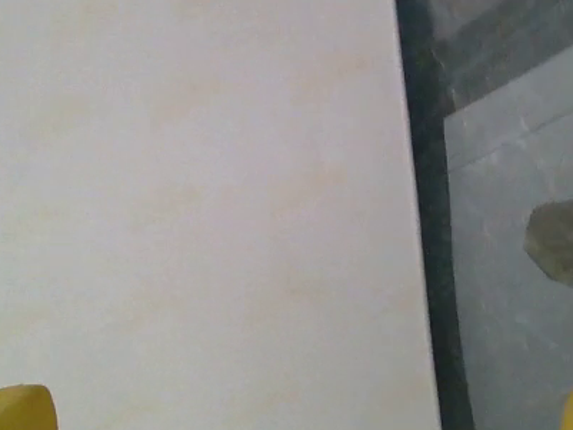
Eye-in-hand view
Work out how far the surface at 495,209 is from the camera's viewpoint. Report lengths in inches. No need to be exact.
9 in
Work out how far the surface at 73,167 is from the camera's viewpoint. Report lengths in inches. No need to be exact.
13 in
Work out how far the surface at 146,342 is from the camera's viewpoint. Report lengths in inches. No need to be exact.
12 in
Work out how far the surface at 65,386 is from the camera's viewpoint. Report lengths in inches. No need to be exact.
13 in
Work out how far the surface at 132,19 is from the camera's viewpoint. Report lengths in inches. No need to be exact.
12 in
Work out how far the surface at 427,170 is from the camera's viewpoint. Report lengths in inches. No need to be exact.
9 in
